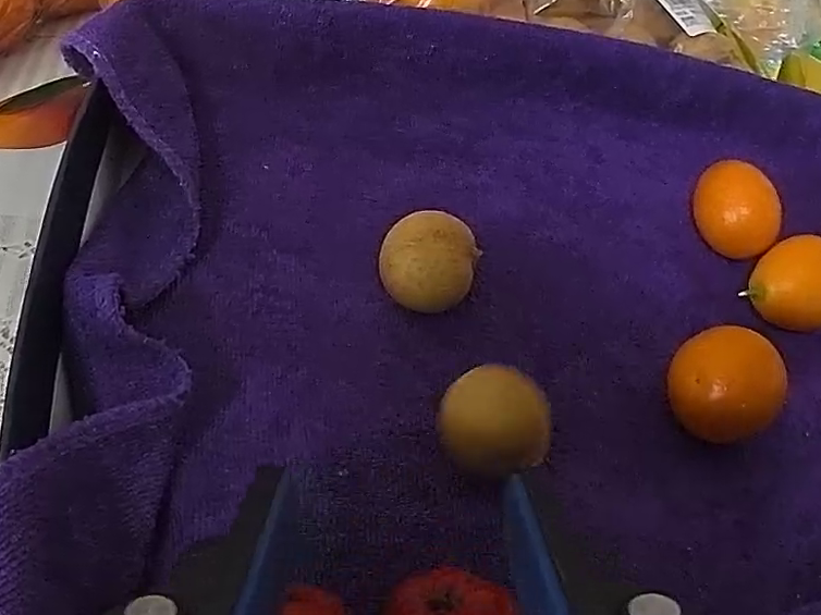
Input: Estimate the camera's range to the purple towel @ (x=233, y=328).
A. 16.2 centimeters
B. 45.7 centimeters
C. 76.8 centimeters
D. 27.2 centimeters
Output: A
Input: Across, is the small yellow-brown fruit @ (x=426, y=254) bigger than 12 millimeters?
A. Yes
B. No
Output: A
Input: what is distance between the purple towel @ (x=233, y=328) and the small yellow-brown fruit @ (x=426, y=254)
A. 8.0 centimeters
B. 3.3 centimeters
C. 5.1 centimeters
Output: C
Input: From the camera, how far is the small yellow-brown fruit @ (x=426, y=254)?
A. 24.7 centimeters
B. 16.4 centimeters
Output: B
